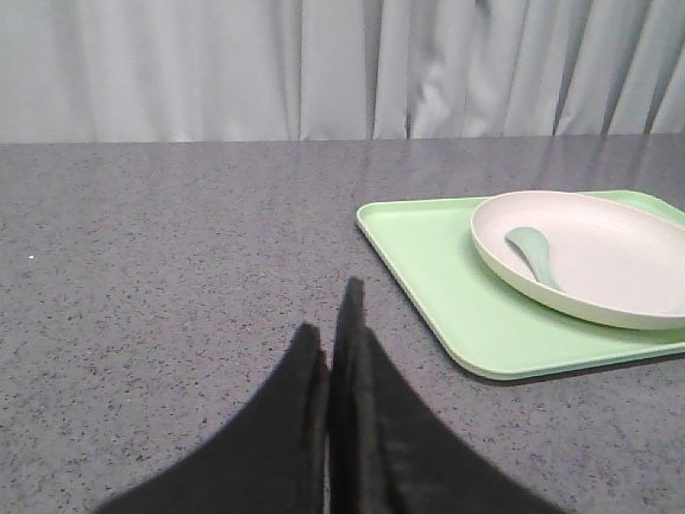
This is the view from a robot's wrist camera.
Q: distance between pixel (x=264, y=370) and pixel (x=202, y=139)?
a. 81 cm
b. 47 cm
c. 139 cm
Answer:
b
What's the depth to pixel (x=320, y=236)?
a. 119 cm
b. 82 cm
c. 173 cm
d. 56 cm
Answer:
d
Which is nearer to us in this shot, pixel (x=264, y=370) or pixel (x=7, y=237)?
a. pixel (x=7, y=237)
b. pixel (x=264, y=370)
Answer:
b
